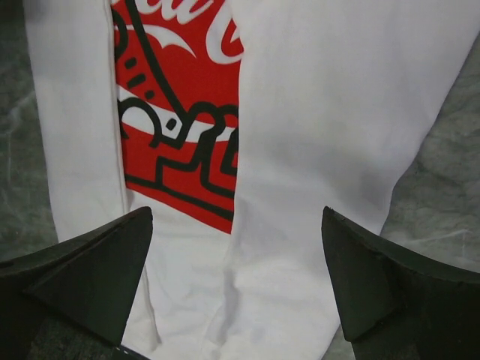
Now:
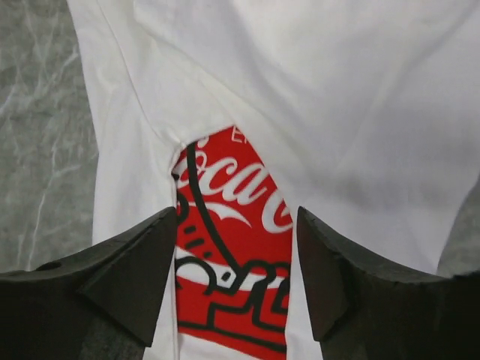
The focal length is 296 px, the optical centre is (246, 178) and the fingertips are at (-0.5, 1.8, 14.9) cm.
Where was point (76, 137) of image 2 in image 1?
out of view
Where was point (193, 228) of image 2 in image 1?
[133, 61]
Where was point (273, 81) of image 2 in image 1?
out of view
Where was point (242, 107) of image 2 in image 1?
out of view
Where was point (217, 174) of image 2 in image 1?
out of view
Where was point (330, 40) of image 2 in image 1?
out of view
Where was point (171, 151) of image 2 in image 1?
out of view
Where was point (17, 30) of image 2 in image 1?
out of view
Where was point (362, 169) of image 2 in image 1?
out of view
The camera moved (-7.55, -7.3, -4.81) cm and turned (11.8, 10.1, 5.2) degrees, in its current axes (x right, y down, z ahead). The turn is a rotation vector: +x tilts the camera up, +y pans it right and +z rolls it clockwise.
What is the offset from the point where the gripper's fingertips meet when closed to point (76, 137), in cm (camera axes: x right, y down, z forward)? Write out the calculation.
In image 1: out of view, so can't triangulate
Depth by eye ≈ 24.7 cm
Right of the camera = (x - centre x) * depth / focal length = (76 - 246) * 24.7 / 296 = -14.2 cm
Down from the camera = (y - centre y) * depth / focal length = (137 - 178) * 24.7 / 296 = -3.4 cm
From the fingertips = (right, down, depth) - fingertips = (-14.2, -3.4, 24.7) - (-0.5, 1.8, 14.9) = (-13.7, -5.2, 9.8) cm
Would the fingertips close on that exact spot? no
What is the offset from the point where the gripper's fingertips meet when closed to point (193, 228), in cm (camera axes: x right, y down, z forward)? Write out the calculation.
In image 1: (133, 61)
Lens distortion: small
Without the rotation = (133, 61) rotated by (-11.8, -10.1, -5.2) degrees = (69, 133)
Parallax in x = 69 - 193 = -124 px
Pixels from centre = 69 - 246 = -177 px
Depth = (focal length * move right - pixels from centre * move ahead) / parallax = (296 * (-7.55) - (-177) * (-4.81)) / (-124) = (-2234.8 - 851.37) / (-124) = -3086.17 / (-124) = 24.9 cm
Right of the camera = (x - centre x) * depth / focal length = (193 - 246) * 24.9 / 296 = -4.5 cm
Down from the camera = (y - centre y) * depth / focal length = (228 - 178) * 24.9 / 296 = 4.2 cm
From the fingertips = (right, down, depth) - fingertips = (-4.5, 4.2, 24.9) - (-0.5, 1.8, 14.9) = (-4.0, 2.4, 10.0) cm
Would the fingertips close on that exact spot? no
